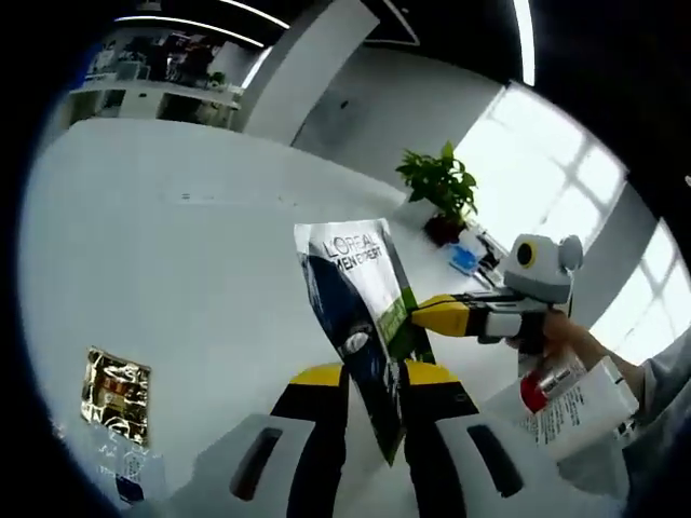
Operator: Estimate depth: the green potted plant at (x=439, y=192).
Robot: approximately 78 cm
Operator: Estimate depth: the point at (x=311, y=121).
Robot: approximately 272 cm
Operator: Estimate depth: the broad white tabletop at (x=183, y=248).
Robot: approximately 20 cm
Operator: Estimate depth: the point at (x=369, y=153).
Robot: approximately 249 cm
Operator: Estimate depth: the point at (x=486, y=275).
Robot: approximately 101 cm
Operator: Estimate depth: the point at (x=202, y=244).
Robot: approximately 22 cm
